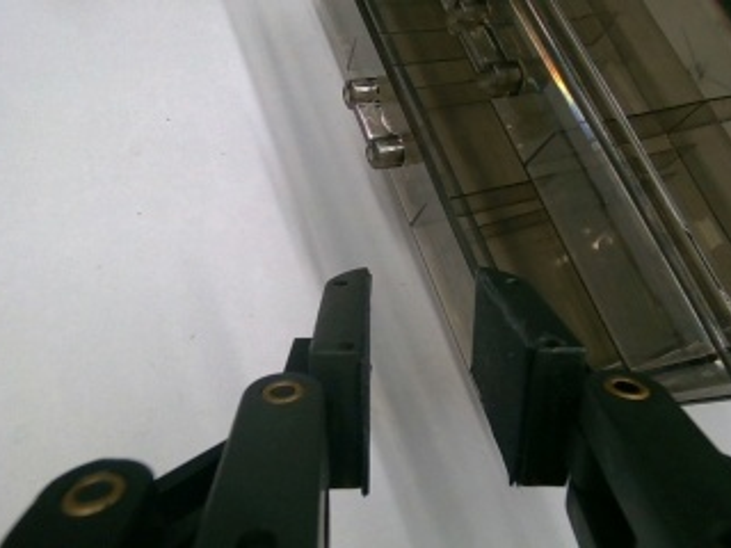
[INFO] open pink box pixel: No open pink box visible.
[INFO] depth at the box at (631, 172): 12.5 cm.
